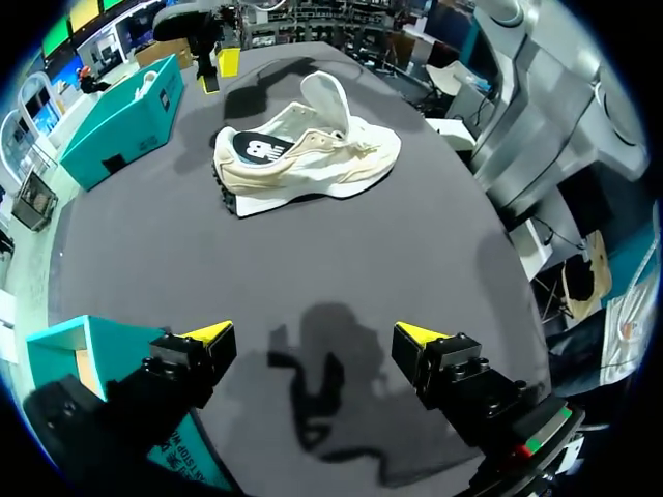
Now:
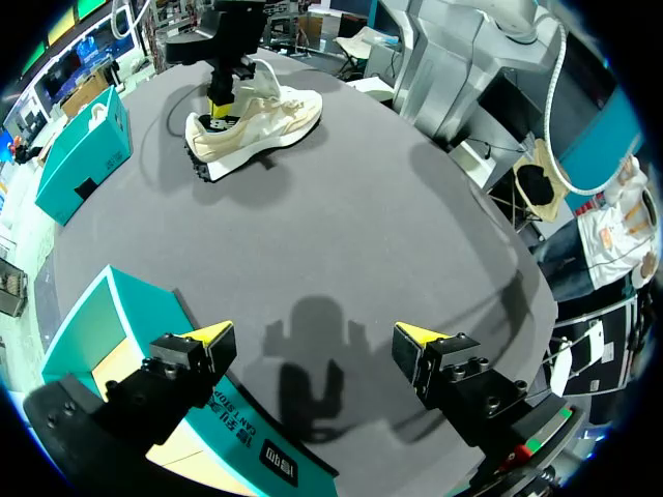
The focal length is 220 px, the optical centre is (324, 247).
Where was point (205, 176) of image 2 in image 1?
[231, 208]
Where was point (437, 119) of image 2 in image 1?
[513, 193]
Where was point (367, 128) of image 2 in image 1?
[442, 198]
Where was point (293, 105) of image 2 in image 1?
[363, 148]
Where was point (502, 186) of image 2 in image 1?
[549, 272]
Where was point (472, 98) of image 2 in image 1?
[555, 181]
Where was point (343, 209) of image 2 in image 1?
[380, 308]
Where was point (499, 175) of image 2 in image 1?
[551, 264]
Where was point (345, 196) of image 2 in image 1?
[389, 290]
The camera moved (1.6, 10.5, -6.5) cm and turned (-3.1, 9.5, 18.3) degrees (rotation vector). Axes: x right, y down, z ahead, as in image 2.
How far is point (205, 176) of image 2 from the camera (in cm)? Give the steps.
In image 1: (231, 208)
Lens distortion: too large to triangulate
Depth ≈ 32.8 cm
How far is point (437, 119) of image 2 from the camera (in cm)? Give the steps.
In image 1: (513, 193)
Lens distortion: too large to triangulate
Depth ≈ 67.5 cm
